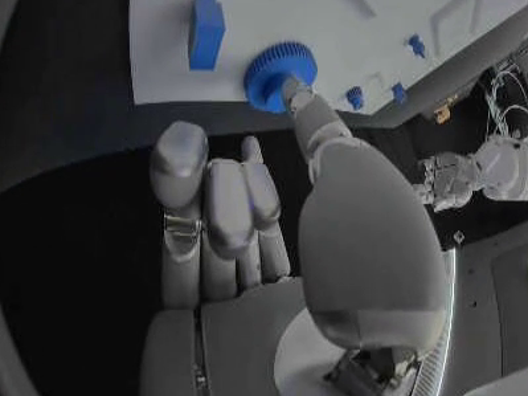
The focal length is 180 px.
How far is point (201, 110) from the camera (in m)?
0.149
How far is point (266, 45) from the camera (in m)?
0.109
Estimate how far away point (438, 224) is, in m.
1.928
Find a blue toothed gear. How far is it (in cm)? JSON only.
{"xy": [266, 74], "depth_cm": 12.0}
